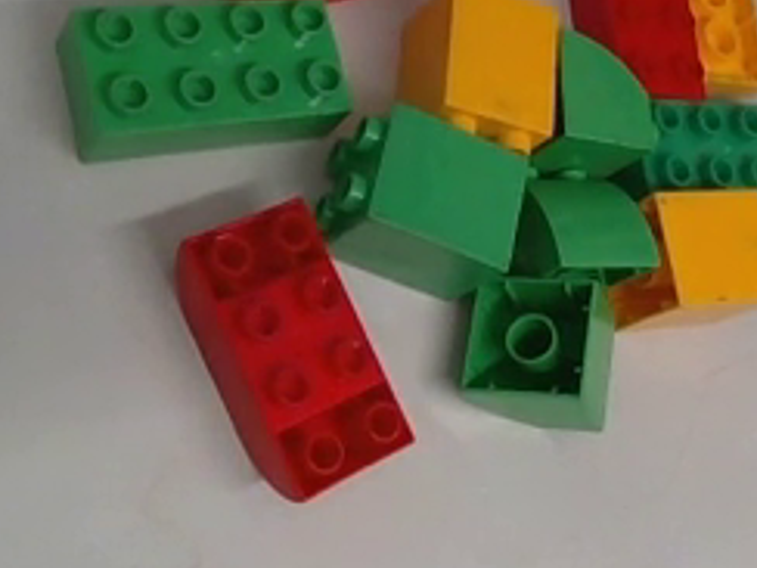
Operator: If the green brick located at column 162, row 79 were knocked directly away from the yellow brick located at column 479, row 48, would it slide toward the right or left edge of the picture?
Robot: left
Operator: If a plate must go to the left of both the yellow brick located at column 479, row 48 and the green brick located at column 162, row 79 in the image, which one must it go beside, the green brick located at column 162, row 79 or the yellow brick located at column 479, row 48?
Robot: the green brick
